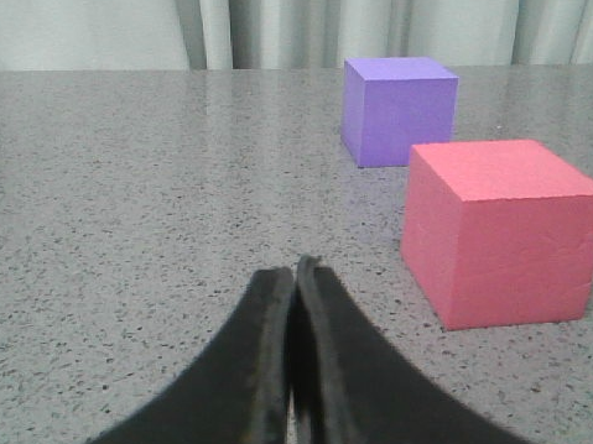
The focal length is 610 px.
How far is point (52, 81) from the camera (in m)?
0.579
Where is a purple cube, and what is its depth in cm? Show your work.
Position in the image: (398, 110)
Endpoints: (343, 112), (454, 112)
Size in pixels = 454 − 343 = 111 px
Actual size ≈ 7.7 cm
Distance = focal length × actual size ÷ size in pixels = 610 × 7.7 ÷ 111 = 42.3 cm
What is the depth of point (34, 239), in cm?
30.9
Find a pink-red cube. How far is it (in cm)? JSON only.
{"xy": [500, 231], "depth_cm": 23.1}
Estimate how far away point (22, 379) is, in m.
0.218
